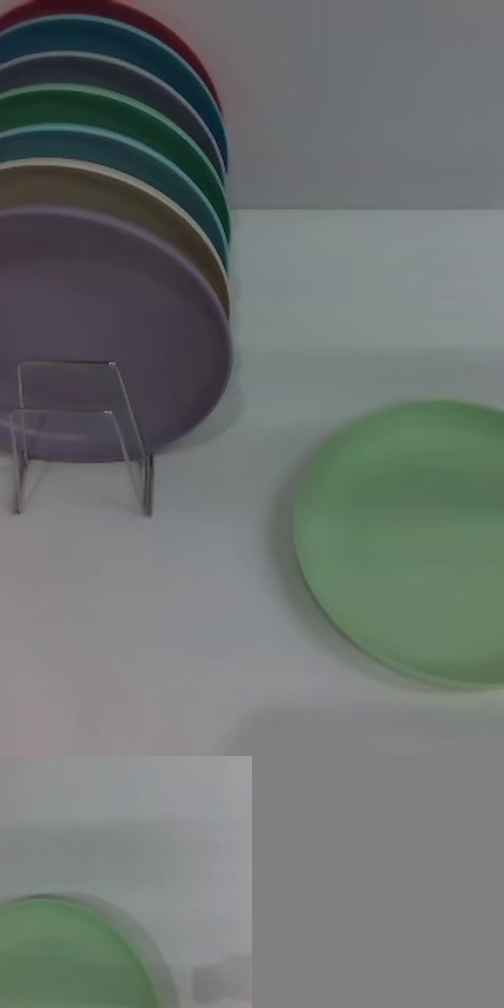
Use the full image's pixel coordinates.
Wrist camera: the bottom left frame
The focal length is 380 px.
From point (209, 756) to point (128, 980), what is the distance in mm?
183

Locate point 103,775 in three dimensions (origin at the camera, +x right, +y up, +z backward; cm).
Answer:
(-1.9, 9.1, -32.4)

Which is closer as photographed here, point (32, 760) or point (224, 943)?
point (224, 943)

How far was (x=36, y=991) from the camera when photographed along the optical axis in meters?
0.29

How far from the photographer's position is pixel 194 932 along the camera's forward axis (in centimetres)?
27.2

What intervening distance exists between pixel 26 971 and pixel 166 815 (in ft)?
0.54

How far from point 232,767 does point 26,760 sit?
0.608ft

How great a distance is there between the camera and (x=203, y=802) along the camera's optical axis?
0.29 m

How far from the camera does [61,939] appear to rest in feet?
0.96

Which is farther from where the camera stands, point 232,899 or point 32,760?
point 32,760

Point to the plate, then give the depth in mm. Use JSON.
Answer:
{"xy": [39, 962], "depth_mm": 297}

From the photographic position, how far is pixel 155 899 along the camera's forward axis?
285mm

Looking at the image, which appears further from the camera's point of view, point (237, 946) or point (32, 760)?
point (32, 760)

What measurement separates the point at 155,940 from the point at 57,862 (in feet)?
0.34

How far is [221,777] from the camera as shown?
11.55 inches

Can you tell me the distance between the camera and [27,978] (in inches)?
11.71

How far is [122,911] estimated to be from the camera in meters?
0.29

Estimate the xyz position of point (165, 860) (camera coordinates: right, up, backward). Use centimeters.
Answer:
(3.0, 1.7, -29.0)
